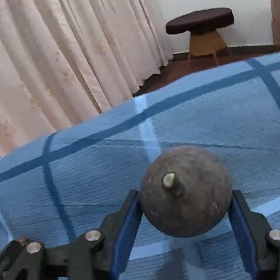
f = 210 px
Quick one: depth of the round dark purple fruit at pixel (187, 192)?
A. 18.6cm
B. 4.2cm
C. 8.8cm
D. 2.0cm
C.
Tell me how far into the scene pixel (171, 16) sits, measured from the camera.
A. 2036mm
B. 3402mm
A.
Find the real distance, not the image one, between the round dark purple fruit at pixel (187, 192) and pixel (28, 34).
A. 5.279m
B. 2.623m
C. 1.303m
C.
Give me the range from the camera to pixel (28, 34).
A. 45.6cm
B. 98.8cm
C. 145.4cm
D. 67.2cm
B.
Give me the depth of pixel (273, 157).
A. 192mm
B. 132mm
B.
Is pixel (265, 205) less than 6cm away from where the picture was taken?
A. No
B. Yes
A.
